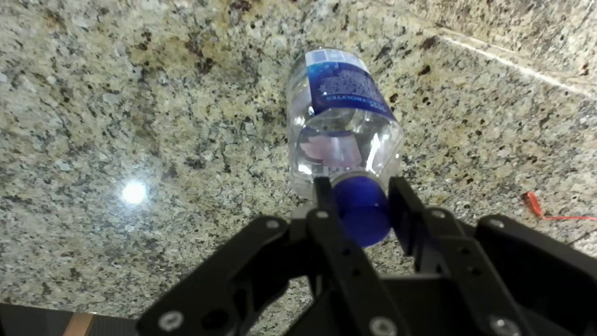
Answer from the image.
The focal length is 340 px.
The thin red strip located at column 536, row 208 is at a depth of 41 centimetres.
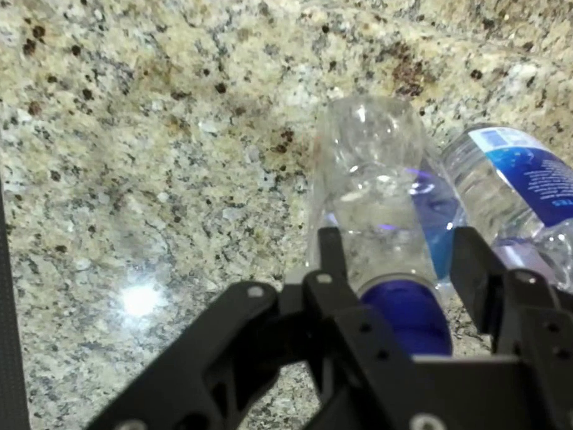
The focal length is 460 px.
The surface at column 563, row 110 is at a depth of 28 centimetres.
